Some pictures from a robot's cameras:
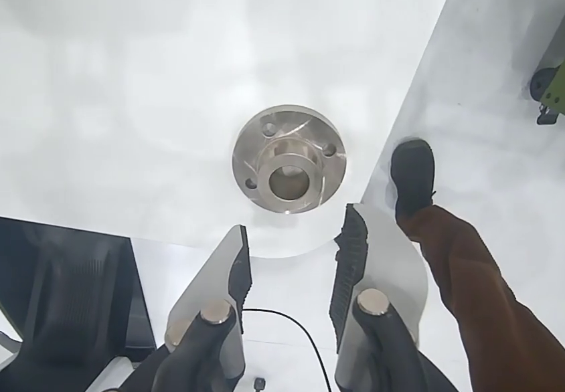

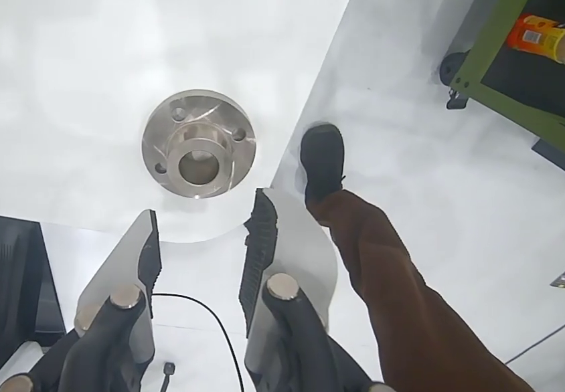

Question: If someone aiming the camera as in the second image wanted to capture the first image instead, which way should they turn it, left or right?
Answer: left

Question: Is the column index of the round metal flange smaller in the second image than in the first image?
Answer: yes

